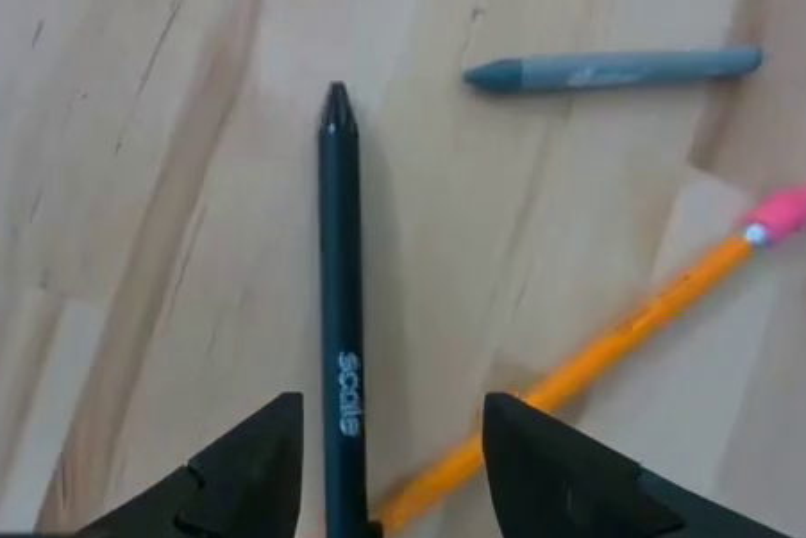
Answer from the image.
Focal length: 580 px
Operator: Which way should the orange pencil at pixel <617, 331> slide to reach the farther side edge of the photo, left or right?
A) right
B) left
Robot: B
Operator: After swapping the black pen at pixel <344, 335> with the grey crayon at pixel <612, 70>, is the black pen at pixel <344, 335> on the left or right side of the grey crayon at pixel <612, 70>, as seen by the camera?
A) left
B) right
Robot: B
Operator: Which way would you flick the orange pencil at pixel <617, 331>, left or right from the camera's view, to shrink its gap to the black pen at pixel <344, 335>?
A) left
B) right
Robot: A
